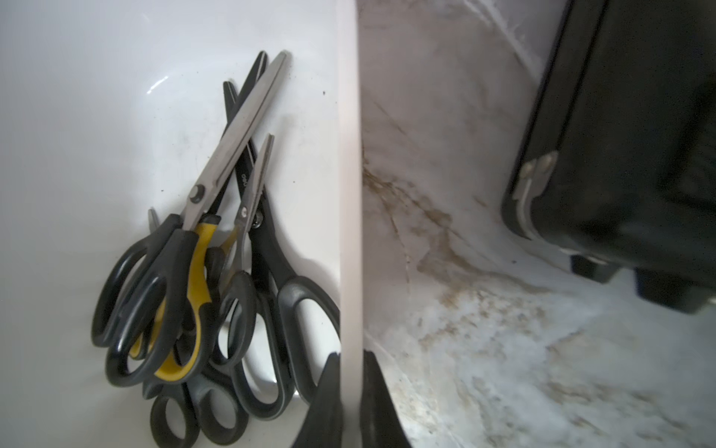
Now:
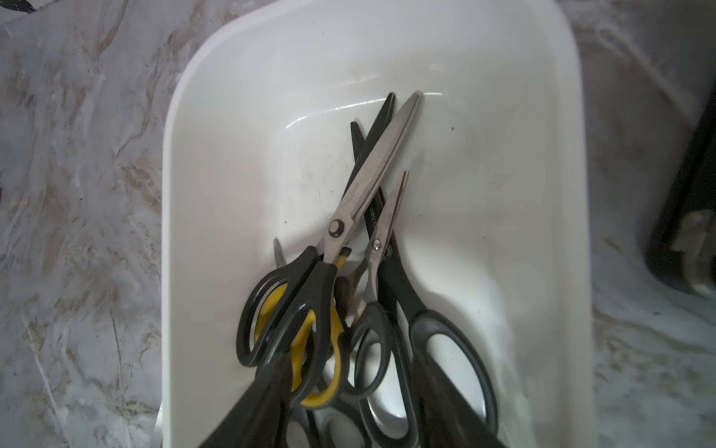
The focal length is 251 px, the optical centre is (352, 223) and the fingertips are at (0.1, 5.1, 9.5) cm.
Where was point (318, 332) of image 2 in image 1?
[171, 304]
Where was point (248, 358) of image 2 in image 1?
[101, 337]
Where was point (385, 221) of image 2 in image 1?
[252, 187]
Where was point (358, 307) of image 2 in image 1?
[227, 277]
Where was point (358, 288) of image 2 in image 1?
[230, 258]
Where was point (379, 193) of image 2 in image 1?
[250, 157]
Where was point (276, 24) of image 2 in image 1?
out of view
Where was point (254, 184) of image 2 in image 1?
[122, 149]
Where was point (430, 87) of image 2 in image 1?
[303, 48]
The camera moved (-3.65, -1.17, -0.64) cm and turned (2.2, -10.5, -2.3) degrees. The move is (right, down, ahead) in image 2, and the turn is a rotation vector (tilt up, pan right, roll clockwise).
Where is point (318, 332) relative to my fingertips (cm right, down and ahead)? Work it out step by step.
Match in image 1: (171, 304)
Lens distortion: small
Without the rotation = (171, 304) rotated by (-2.2, 10.5, 2.3) degrees = (229, 300)
Disparity in x = 229 − 318 = -89 px
Pixels from centre = 229 − 352 = -123 px
Depth = (focal length × move right − pixels from centre × move ahead) / disparity = (251 × (-3.65) − (-123) × (-0.64)) / (-89) = (-916.15 − 78.72) / (-89) = -994.87 / (-89) = 11.2 cm
Right of the camera ≈ -1.5 cm
Down from the camera ≈ 4.5 cm
From the fingertips = (right, down, depth) − fingertips = (-1.5, 4.5, 11.2) − (0.1, 5.1, 9.5) = (-1.6, -0.6, 1.7) cm
Between the fingers? no
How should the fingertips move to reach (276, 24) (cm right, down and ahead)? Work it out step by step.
Match in image 1: out of view, so can't triangulate
Estimated depth ≈ 11.6 cm
Right of the camera ≈ -3.5 cm
Down from the camera ≈ -8.6 cm
From the fingertips = (right, down, depth) − fingertips = (-3.5, -8.6, 11.6) − (0.1, 5.1, 9.5) = (-3.6, -13.7, 2.1) cm
Between the fingers? no
